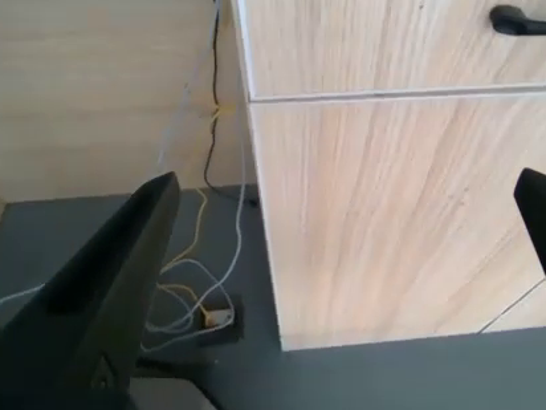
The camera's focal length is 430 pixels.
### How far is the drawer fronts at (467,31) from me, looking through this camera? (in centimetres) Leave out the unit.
29.5

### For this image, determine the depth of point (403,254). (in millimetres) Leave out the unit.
606

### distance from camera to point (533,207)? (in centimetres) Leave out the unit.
11.0

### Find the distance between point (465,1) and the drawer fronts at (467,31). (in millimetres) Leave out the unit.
27

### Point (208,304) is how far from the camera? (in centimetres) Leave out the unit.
110.2

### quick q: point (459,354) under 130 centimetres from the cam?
yep

